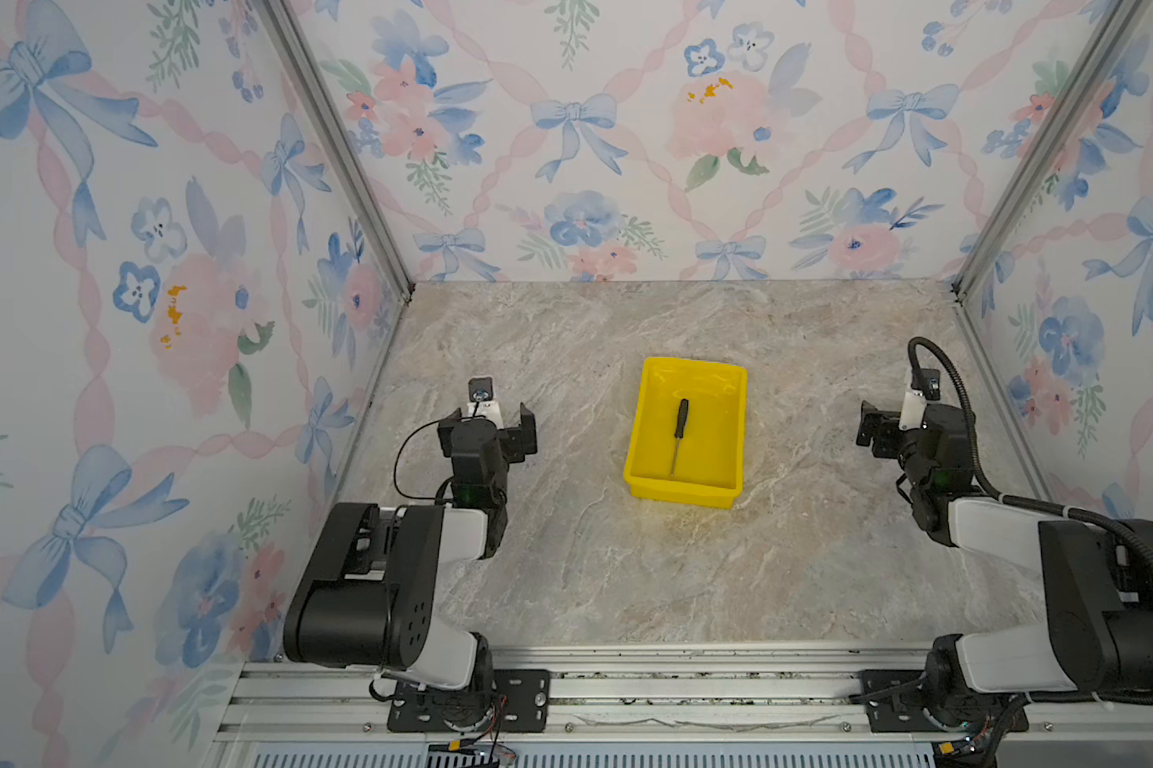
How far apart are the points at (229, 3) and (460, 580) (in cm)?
83.5
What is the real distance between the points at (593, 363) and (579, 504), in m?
0.277
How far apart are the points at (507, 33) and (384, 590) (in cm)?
78.0
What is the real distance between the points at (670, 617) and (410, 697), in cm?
35.1
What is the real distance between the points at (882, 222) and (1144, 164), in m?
0.406
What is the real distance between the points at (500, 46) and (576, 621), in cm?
85.7
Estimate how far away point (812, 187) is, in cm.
108.3
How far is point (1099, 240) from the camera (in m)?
0.900
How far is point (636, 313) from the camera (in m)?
1.185
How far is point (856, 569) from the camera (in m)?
0.869
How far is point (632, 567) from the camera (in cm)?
87.0
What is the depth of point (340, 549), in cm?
47.9
